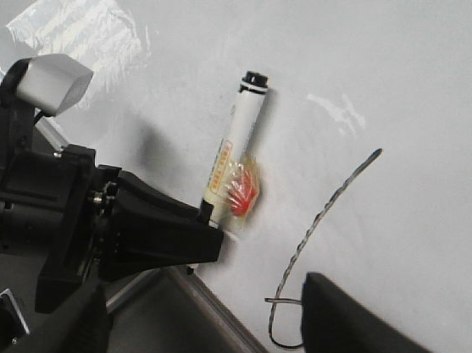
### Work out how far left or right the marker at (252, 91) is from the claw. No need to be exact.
Right 3 centimetres.

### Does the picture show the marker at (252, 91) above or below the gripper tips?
Above.

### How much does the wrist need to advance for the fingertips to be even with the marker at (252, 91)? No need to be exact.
15 centimetres.

